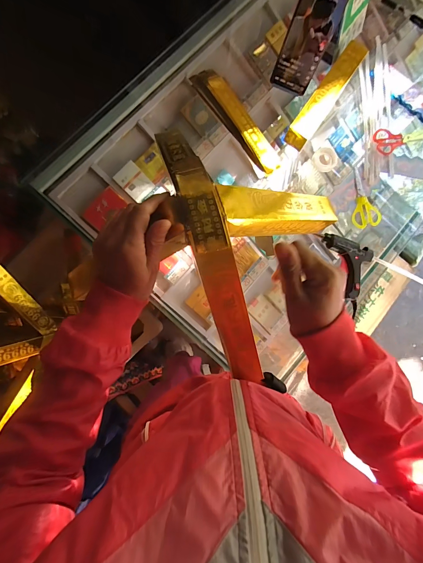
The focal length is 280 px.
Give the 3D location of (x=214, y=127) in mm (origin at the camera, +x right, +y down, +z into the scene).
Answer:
(7, -329, 596)

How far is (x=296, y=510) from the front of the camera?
18.5cm

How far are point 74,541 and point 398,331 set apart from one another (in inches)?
56.68

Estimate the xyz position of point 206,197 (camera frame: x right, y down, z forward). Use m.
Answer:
(-0.005, -0.087, 0.290)

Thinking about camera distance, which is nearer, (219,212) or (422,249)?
(219,212)

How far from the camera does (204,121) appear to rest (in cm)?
59.3

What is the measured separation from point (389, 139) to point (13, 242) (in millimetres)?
881

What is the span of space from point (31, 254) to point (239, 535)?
780mm

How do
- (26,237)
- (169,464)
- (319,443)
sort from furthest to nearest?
(26,237) → (319,443) → (169,464)

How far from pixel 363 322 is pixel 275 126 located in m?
0.54

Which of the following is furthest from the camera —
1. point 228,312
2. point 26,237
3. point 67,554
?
point 26,237

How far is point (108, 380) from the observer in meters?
0.31

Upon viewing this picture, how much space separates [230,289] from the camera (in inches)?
12.65

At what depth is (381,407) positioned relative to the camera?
10.80 inches

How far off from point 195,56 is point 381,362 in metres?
0.66

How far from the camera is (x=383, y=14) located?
27.27 inches

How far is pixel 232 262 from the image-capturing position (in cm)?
30.5

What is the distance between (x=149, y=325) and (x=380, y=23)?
100.6 centimetres

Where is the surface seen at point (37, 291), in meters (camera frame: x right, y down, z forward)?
(-0.475, 0.026, 0.764)

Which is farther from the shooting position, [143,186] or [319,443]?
[143,186]

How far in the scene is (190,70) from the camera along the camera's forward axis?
1.894 feet

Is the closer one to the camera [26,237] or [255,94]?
[255,94]

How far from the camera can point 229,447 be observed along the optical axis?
0.23 metres
